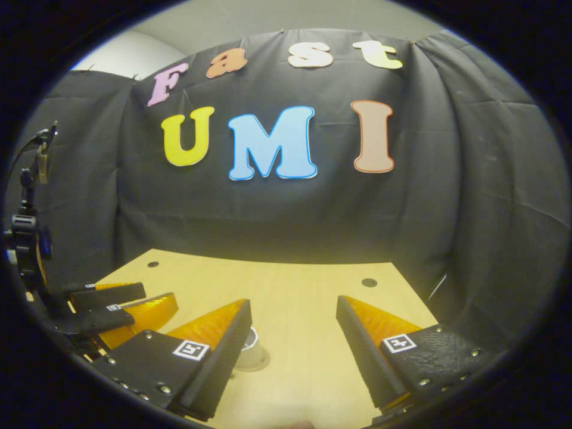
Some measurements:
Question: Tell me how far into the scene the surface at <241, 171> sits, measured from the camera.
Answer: 73.9 centimeters

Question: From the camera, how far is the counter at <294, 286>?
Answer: 57.7 centimeters

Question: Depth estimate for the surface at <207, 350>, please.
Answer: 6.4 centimeters

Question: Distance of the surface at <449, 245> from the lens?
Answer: 57.3 centimeters

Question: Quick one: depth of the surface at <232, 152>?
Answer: 73.1 centimeters

